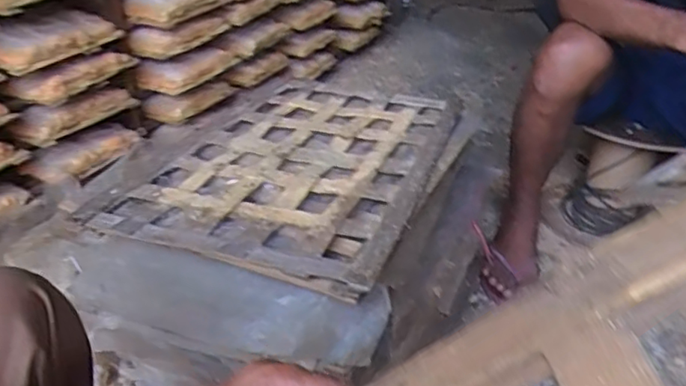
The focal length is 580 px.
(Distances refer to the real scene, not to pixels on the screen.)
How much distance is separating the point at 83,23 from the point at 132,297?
0.691 meters

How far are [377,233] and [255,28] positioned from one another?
0.940 meters

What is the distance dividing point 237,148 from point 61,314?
378 mm

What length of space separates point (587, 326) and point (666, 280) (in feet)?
0.100

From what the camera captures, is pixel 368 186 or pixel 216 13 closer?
pixel 368 186

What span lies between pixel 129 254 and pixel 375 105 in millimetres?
466

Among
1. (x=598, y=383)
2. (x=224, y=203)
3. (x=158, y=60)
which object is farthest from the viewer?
(x=158, y=60)

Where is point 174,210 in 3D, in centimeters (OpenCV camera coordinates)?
(-18.2, 1.9, 62.9)

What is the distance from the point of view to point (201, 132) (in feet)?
2.630

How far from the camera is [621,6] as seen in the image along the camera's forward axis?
0.822 meters

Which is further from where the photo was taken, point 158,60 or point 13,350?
point 158,60

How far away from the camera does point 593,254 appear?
0.199m

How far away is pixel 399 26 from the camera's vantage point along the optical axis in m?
2.060

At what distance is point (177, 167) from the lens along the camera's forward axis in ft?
2.408

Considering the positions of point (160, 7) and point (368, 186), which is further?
point (160, 7)

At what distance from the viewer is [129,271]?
0.626 m

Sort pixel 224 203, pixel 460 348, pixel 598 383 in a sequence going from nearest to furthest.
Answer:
pixel 598 383 < pixel 460 348 < pixel 224 203

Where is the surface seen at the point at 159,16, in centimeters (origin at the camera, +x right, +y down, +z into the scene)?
(-37.3, -35.9, 117.8)

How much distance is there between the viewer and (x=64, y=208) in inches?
24.59

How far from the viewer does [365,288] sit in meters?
0.521

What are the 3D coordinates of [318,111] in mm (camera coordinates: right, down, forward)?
(-38, -126, 904)

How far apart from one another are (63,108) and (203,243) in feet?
2.207

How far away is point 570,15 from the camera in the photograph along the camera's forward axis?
898 mm
